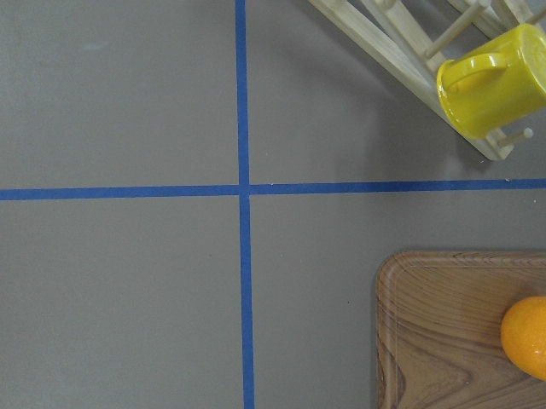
- Checking: how far is the orange at x=529, y=336 from my camera right now in mm?
= 331
- Depth to the point at x=177, y=34, please. (in mm)
= 388
- does the camera sit more than 470 mm from the point at x=199, y=261
True or false?
= False.
- Distance from camera to the point at x=101, y=325: does it exceed 150 mm? True or false?
= True.
- Estimate the camera's range to the point at x=435, y=304. (in mm)
= 371
